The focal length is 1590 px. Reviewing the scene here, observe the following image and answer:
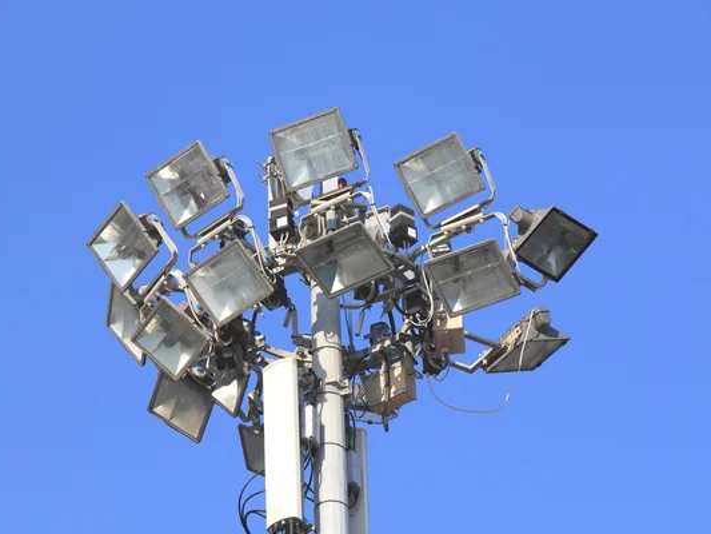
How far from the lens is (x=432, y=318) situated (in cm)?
1841

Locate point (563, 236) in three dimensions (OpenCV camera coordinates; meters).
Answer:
(2.37, -0.34, 18.16)

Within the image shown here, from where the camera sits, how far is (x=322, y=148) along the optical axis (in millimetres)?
17779

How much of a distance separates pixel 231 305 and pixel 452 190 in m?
2.79

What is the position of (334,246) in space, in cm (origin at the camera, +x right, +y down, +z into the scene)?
(-23, -22, 1722)

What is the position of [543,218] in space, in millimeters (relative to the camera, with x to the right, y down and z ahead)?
(2126, -550, 18000)

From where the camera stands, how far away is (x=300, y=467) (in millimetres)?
16949

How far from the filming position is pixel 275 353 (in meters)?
18.3

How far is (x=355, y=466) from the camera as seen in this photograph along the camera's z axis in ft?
59.2

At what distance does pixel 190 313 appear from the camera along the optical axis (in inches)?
710

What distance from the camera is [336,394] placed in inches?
706

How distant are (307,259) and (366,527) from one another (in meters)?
3.08

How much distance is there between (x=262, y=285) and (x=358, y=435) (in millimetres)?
2289

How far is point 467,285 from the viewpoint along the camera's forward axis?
17.5m

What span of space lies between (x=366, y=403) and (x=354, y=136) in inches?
122

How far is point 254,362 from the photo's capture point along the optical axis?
60.3ft

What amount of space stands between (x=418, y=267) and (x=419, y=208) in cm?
75

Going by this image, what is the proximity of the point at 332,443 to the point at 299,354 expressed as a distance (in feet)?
4.36
